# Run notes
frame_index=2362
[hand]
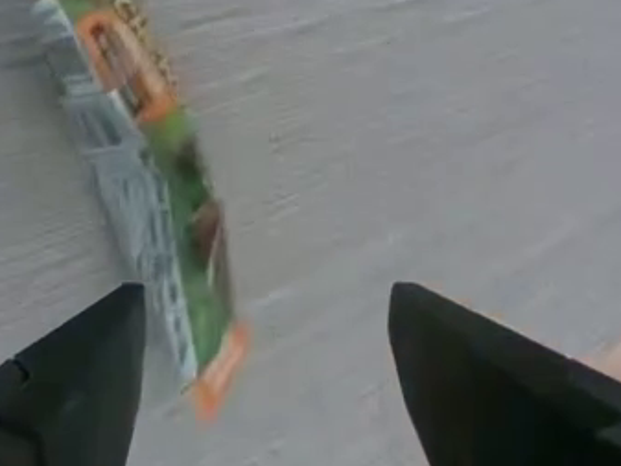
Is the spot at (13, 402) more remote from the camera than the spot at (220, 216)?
nope
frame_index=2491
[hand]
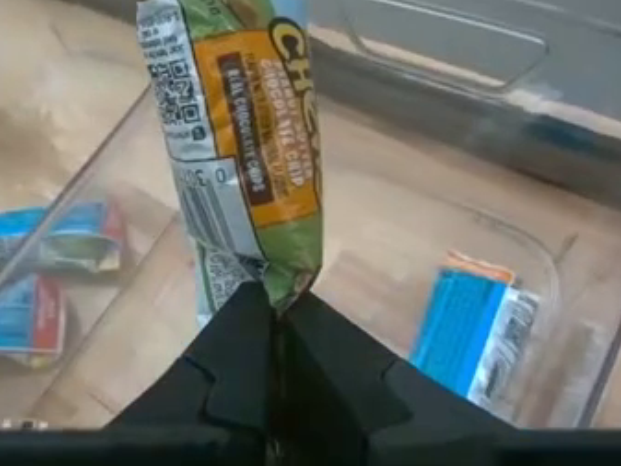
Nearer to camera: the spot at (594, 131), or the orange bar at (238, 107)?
the orange bar at (238, 107)
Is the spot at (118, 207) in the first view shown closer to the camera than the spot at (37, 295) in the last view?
yep
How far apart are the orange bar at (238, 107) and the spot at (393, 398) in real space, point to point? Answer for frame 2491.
around 49 mm
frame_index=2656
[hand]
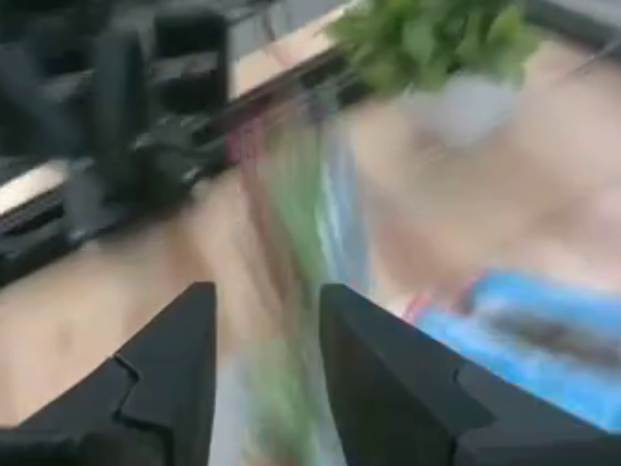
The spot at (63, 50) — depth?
around 271 mm
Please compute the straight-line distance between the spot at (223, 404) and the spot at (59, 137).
around 186 mm
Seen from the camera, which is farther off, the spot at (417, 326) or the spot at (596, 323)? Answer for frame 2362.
the spot at (596, 323)
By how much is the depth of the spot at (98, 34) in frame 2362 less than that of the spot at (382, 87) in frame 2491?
165 mm
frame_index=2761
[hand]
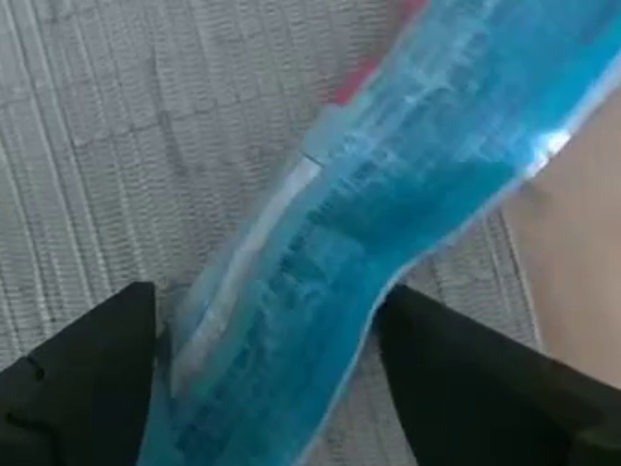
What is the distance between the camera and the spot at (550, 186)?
around 111 mm
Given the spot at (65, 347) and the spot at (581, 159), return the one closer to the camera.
the spot at (65, 347)
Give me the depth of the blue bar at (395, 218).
around 102 mm
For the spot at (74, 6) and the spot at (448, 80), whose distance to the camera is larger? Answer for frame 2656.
the spot at (448, 80)
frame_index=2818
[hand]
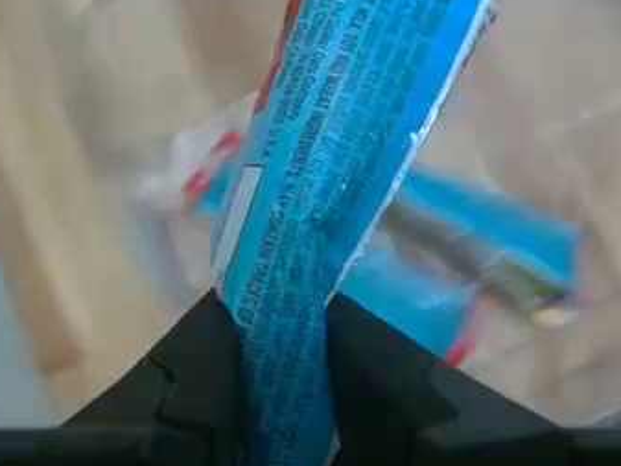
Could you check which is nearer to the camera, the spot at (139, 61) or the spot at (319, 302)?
the spot at (319, 302)
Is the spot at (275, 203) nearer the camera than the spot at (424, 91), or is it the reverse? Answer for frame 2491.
the spot at (275, 203)
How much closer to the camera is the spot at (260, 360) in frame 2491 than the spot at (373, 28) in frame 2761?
30 mm
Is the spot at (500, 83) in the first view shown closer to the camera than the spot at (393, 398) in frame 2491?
nope
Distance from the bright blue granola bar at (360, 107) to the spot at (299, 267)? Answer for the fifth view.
around 24 mm
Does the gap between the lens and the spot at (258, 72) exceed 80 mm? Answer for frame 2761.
yep
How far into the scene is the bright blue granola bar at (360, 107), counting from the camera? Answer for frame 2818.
around 83 mm
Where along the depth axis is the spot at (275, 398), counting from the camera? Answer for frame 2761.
around 102 mm
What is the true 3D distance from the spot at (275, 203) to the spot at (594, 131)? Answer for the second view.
around 220 mm
